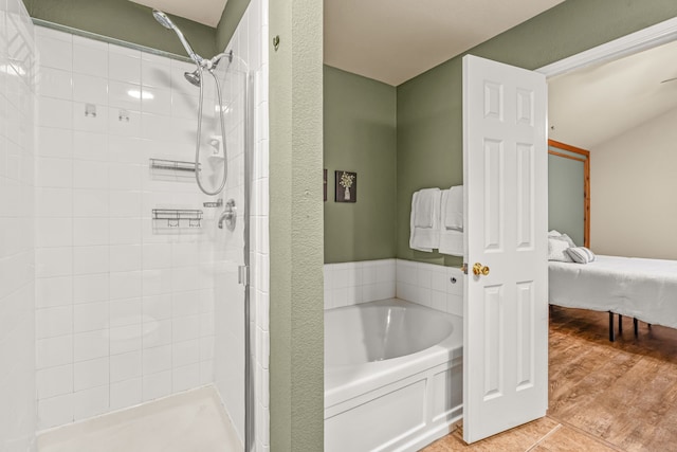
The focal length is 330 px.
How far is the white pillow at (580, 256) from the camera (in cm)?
385.0
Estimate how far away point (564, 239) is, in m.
4.428
